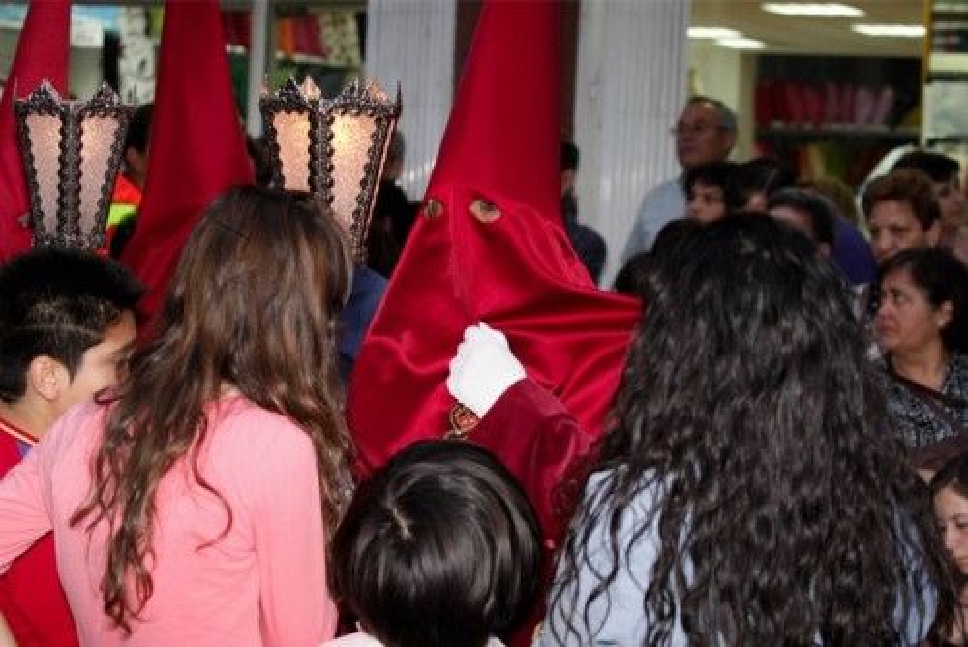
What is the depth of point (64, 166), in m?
5.070
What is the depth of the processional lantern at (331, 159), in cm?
455.9
